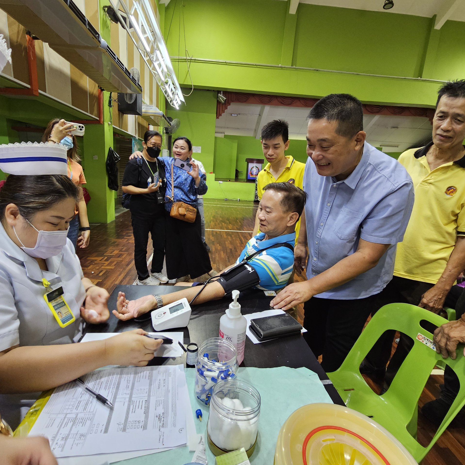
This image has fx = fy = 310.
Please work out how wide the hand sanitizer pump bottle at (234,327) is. ~6.1 cm
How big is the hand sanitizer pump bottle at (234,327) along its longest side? ~15.9 cm
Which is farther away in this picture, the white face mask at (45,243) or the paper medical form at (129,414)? The white face mask
